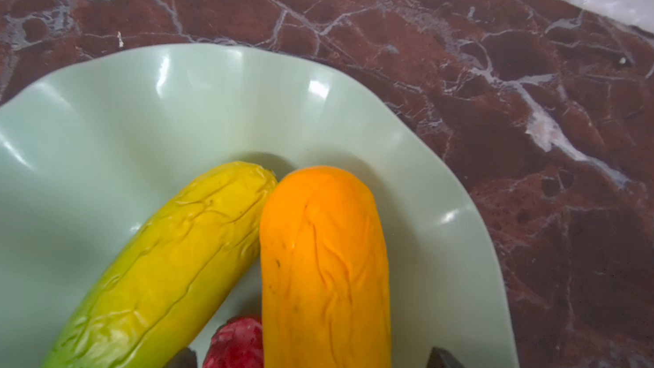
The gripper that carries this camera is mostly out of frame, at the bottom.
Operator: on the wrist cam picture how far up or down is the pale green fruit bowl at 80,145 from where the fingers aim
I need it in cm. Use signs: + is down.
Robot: -4.6
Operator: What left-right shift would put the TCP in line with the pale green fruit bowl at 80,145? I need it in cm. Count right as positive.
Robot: -9.8
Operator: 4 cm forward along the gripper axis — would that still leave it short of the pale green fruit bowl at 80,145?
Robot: Yes.
